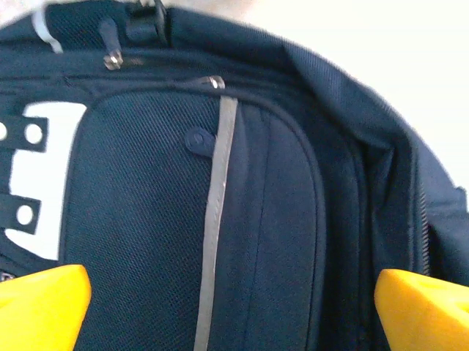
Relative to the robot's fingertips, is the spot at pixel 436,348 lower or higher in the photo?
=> lower
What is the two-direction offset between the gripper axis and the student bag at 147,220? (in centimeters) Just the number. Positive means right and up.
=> [-4.9, -2.4]
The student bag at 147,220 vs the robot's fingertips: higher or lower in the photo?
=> higher
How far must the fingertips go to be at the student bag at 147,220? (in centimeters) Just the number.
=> 8.9
